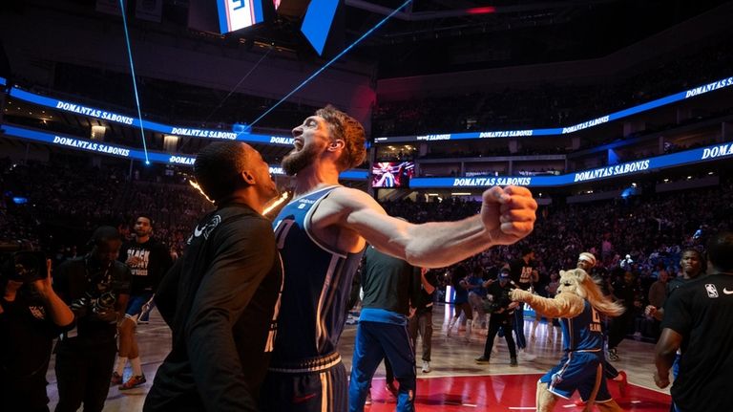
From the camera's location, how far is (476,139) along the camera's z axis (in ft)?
127

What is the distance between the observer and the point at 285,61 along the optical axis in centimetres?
3794

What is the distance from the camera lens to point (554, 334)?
13.9 m

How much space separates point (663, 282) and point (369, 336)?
27.3ft

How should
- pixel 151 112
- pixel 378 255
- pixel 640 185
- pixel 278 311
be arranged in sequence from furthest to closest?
pixel 151 112 > pixel 640 185 > pixel 378 255 > pixel 278 311

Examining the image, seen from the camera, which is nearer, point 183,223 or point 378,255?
point 378,255

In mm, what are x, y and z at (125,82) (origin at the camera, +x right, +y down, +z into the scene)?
(-17215, -8795, 36344)

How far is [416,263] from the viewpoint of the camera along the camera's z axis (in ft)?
5.43

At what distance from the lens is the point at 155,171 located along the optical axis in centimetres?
3844

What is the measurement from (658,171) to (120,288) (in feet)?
97.2

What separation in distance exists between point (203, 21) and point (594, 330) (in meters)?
12.9

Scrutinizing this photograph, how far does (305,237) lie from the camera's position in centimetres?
187

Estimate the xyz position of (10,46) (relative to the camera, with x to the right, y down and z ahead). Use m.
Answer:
(-22.04, -9.88, 31.55)

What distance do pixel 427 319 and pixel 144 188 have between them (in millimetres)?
31738

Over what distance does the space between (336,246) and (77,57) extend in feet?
123

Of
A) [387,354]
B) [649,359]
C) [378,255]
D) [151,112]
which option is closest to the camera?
[387,354]

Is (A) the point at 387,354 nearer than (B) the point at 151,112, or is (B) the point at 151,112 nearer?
(A) the point at 387,354

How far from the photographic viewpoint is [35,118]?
114 ft

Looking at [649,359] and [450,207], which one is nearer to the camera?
[649,359]

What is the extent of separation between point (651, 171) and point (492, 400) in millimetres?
25628

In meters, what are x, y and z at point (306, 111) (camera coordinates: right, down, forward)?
(-4.71, -7.46, 40.19)

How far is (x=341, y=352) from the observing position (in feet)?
27.8

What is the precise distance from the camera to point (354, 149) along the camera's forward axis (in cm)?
230
